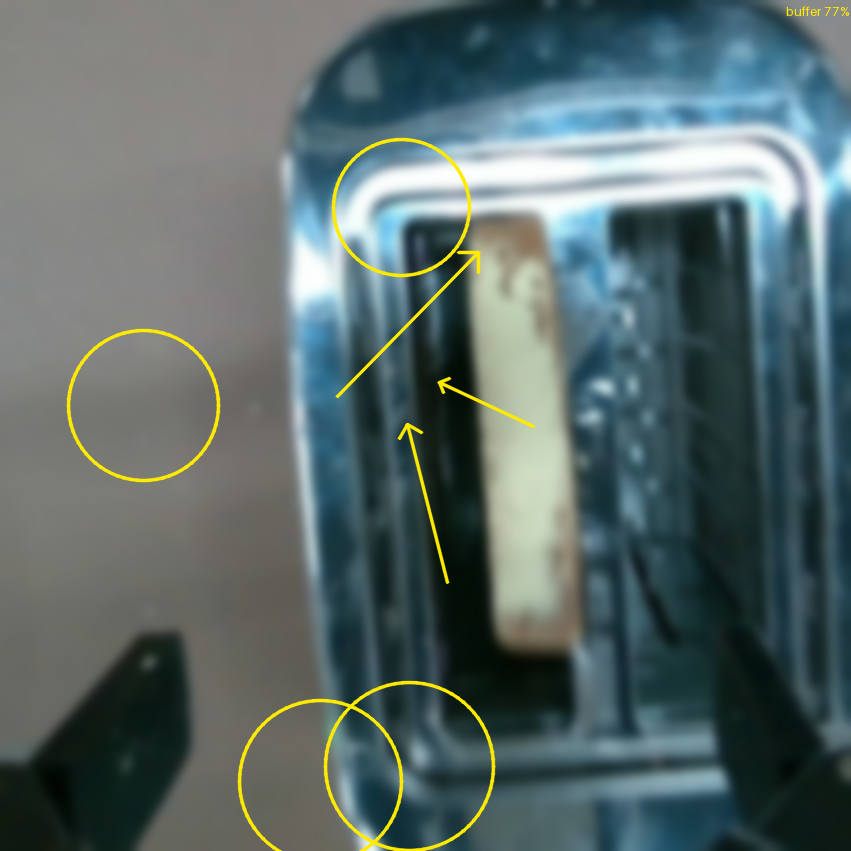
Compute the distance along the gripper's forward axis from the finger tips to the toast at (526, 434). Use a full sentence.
The forward offset of the toast at (526, 434) from the gripper's fingertips along the tool axis is 4.4 centimetres.

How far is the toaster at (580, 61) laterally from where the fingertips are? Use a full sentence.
With respect to the gripper tips, the lateral displacement of the toaster at (580, 61) is 2.9 centimetres to the right.

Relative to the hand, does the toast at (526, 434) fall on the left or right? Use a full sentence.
Relative to the end effector, the toast at (526, 434) falls on the right.

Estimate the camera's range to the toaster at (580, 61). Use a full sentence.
The z-distance from the camera to the toaster at (580, 61) is 22.0 centimetres.

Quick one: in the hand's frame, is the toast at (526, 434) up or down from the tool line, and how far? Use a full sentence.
The gripper's vertical error to the toast at (526, 434), expressed in its own frame, is 2.9 centimetres up.

